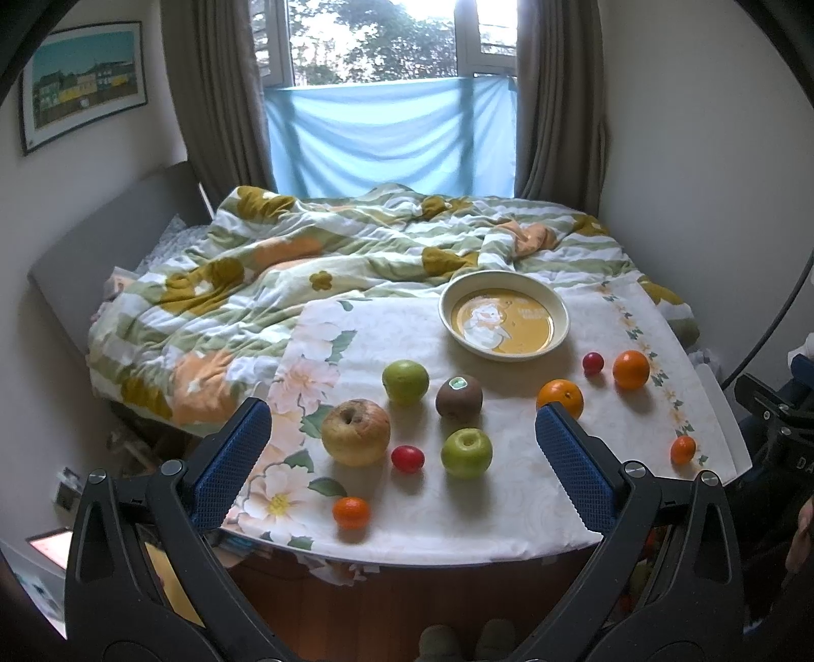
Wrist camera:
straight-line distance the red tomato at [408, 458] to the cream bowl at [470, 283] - 12.4 inches
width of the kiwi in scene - 2.0 inches
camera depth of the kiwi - 12.8 inches
